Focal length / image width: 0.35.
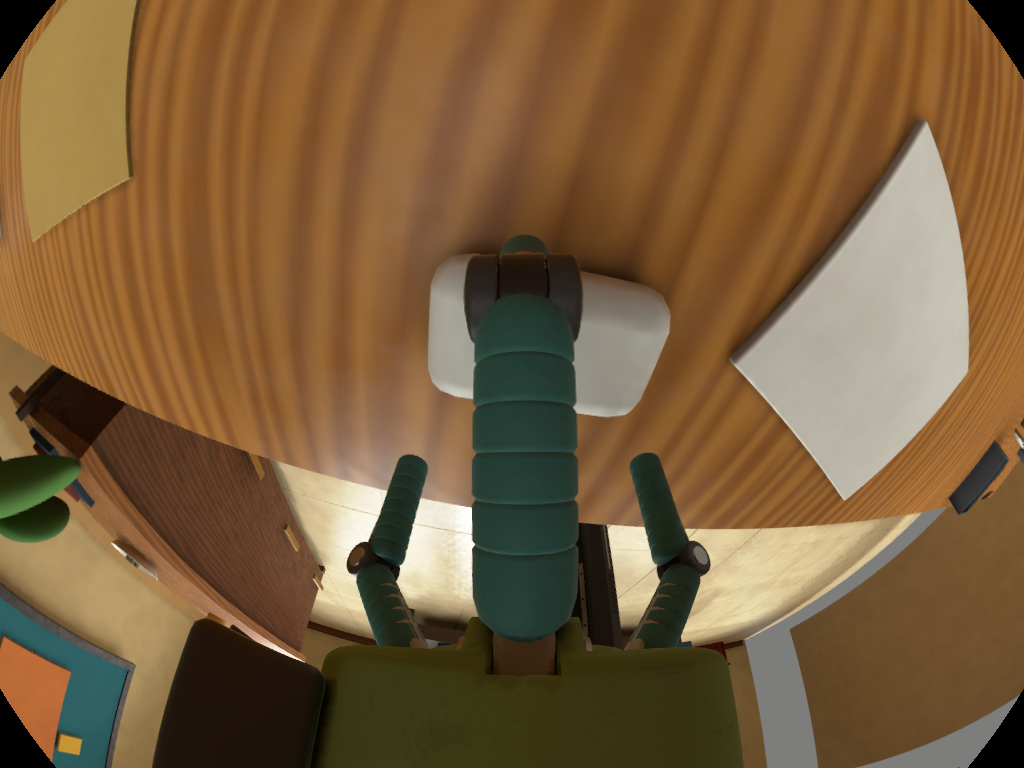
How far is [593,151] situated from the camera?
0.116m

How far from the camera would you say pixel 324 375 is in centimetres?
18.3

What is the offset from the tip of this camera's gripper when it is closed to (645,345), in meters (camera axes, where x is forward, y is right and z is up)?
(0.001, 0.046, 0.025)

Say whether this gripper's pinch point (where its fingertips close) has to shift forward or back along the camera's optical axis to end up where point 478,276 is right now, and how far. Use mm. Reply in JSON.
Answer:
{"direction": "back", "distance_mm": 85}

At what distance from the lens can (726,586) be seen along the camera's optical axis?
252.9 cm

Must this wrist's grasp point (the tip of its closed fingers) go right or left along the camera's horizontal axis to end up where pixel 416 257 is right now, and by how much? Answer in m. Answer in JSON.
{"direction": "left", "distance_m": 0.047}

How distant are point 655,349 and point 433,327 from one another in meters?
0.089

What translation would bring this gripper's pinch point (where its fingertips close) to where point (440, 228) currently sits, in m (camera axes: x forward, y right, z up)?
(0.005, -0.035, 0.074)

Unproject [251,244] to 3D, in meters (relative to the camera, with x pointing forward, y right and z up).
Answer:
(0.137, -0.130, 0.070)

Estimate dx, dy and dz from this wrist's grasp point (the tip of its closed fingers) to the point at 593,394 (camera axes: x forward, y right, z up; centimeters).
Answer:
(1.5, 2.8, 0.6)

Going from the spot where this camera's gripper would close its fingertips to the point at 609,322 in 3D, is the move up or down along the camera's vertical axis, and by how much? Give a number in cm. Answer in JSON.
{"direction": "up", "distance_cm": 3.3}

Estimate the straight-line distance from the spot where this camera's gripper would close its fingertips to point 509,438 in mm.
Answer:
92

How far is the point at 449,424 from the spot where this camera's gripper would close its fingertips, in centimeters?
8.1

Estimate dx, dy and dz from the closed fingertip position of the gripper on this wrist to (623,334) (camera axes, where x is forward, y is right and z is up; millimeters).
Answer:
(-2, 36, 29)

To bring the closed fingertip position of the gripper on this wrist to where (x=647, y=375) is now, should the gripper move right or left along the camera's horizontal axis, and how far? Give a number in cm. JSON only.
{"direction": "right", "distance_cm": 5.2}

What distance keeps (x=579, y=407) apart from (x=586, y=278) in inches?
2.18

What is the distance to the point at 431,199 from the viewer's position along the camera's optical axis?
5.10 inches

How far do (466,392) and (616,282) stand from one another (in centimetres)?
7.6

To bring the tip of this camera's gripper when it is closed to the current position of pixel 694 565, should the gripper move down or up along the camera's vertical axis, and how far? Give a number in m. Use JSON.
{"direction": "down", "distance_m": 0.051}

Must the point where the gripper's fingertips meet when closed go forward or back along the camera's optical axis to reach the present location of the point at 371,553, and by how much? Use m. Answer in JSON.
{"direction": "back", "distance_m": 0.024}
